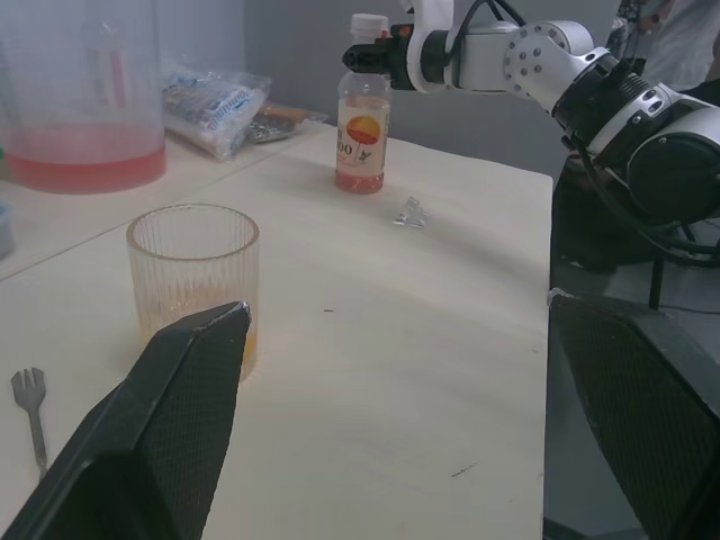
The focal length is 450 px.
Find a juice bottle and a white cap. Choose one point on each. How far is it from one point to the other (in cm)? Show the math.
Juice bottle: pixel (363, 113), depth: about 51.0 cm
White cap: pixel (366, 27), depth: about 47.1 cm
Offset in the image plane: about 7.9 cm
Depth offset = 51.0 - 47.1 = 3.9 cm
Total distance = sqrt(offset in the image plane^2 + depth offset^2) = sqrt(7.9^2 + 3.9^2) = 8.8 cm
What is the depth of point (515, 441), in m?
0.26
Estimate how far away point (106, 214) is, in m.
0.44
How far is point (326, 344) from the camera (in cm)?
31.4
